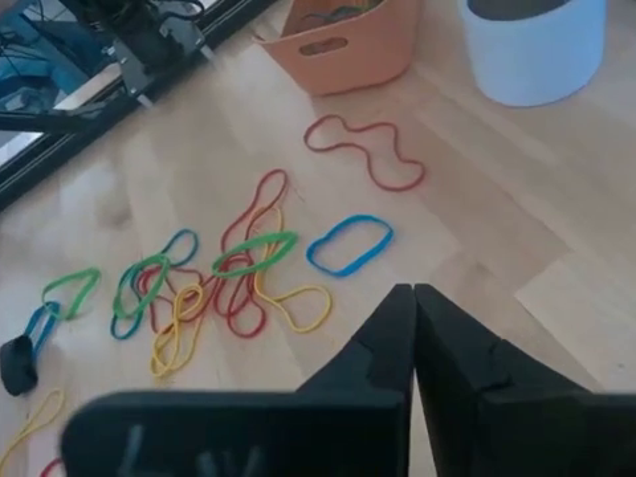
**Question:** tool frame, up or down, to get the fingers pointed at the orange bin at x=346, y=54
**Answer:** up

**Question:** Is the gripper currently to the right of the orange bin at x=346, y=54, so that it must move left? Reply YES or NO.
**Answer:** YES

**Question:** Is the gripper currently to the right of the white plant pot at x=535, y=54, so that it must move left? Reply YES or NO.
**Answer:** NO

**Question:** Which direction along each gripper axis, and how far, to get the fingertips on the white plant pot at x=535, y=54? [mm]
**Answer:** right: 101 / up: 69 / forward: 223

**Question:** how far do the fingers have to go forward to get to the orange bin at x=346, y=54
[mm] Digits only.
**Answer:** 313

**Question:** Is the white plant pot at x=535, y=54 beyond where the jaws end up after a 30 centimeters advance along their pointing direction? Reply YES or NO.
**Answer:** NO

